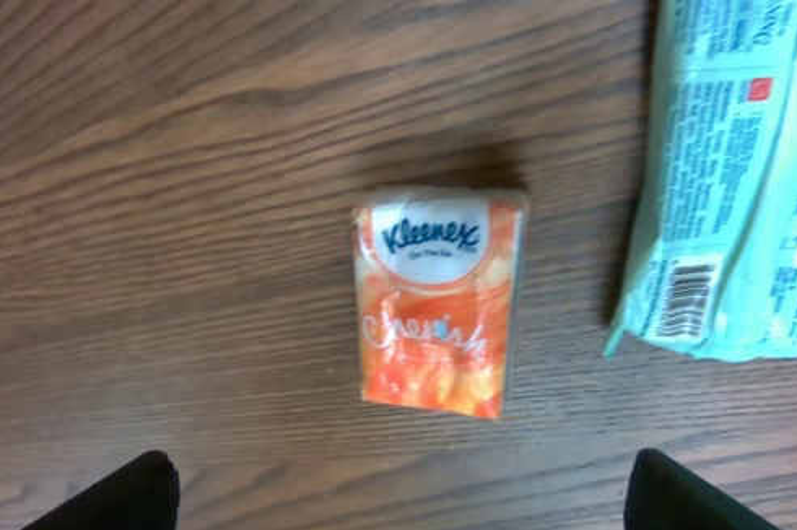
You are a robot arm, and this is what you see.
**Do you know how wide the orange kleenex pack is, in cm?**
4.9 centimeters

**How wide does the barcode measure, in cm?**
1.1 centimeters

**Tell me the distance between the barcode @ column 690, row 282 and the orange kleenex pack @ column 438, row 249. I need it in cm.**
7.1 centimeters

